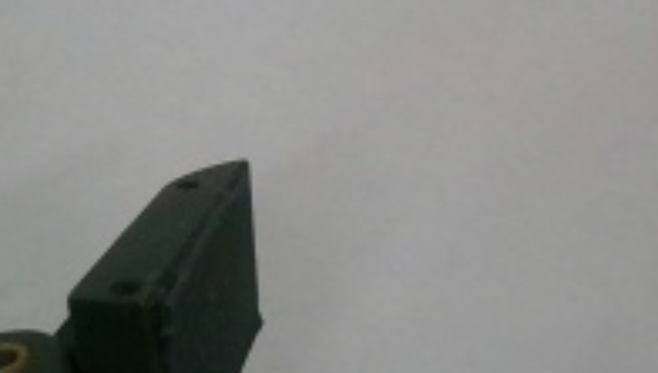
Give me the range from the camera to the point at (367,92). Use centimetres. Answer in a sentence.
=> The point at (367,92) has a depth from the camera of 20.7 centimetres.
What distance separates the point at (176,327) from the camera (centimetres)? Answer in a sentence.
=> The depth of the point at (176,327) is 7.3 centimetres.
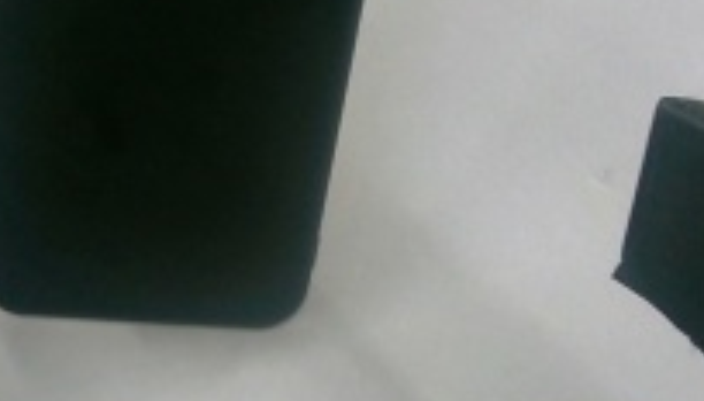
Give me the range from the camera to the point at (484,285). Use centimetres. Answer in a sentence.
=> The point at (484,285) has a depth from the camera of 19.9 centimetres.
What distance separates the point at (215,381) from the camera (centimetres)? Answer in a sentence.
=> The depth of the point at (215,381) is 19.2 centimetres.
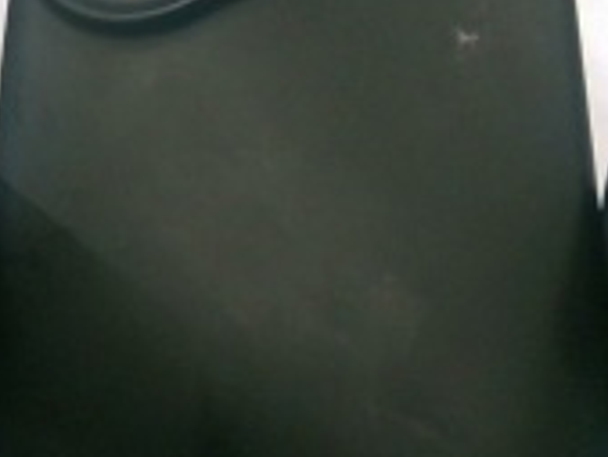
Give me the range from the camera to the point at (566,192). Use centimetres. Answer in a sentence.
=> The point at (566,192) has a depth from the camera of 10.1 centimetres.
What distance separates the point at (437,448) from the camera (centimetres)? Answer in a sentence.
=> The depth of the point at (437,448) is 9.1 centimetres.
